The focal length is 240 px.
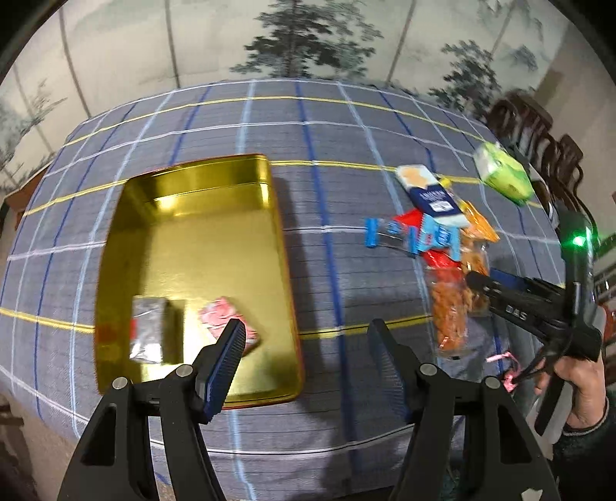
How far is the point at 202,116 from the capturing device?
349 mm

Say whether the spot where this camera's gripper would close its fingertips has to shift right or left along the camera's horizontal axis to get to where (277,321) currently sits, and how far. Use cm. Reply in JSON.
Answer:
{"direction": "left", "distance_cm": 2.7}

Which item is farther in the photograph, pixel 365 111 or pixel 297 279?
pixel 365 111

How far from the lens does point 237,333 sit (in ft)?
0.341

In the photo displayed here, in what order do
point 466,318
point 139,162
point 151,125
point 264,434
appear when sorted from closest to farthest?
1. point 264,434
2. point 466,318
3. point 139,162
4. point 151,125

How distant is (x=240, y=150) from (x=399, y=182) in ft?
0.771

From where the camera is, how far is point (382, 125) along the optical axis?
38.3cm

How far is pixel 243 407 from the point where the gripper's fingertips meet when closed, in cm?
7.6

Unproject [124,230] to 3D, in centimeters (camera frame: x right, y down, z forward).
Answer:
(-20.3, -3.5, 20.4)

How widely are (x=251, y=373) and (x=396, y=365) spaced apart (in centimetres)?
14.8

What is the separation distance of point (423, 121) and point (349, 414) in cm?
57.2

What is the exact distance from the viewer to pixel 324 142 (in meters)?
0.331

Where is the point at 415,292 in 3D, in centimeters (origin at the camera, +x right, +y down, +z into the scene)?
(11.7, 3.3, 23.7)

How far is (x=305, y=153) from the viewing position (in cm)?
31.5

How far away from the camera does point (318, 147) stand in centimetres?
32.5

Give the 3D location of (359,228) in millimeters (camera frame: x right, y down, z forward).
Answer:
(60, -38, 264)

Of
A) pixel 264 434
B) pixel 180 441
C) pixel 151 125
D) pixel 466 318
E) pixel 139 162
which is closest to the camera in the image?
pixel 180 441

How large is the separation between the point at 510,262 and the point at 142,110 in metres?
0.795

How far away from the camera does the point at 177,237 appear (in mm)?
235

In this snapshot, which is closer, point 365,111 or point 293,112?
point 293,112

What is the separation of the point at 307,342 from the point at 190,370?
0.141 m

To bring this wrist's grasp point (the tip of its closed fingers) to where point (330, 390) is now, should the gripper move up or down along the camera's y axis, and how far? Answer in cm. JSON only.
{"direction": "down", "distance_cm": 7.8}

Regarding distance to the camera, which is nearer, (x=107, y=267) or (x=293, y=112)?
(x=107, y=267)

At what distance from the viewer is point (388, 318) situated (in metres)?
0.221

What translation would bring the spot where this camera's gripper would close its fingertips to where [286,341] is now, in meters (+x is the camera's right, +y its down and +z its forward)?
(-0.018, 0.036, 0.073)

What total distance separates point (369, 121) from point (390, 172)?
5.98 inches

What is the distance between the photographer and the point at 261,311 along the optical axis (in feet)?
0.698
